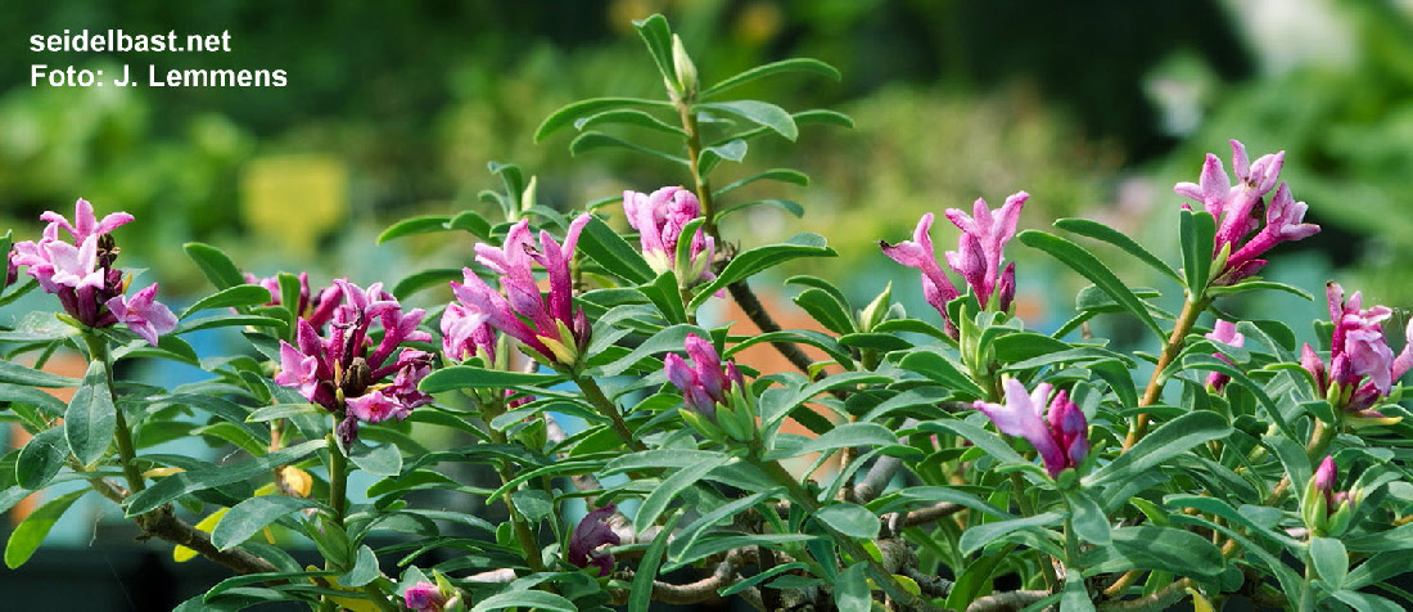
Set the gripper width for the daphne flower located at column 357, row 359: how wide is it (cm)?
About 3.3cm.

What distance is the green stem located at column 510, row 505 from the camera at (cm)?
Estimated at 47.9cm.

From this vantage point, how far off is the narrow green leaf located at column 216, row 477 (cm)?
Around 45.6cm.

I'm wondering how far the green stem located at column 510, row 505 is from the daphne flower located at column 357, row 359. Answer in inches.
Looks like 1.9in.

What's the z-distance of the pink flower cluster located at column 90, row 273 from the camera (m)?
Somewhere near 0.461m.

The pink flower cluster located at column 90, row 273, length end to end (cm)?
That's around 3.6cm.

